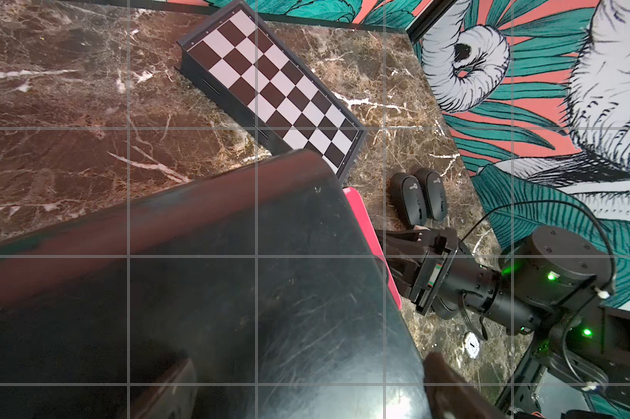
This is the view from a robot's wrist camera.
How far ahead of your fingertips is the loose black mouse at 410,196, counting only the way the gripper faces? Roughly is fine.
0.34 m.

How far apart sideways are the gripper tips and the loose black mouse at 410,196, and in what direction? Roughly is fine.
0.17 m right.

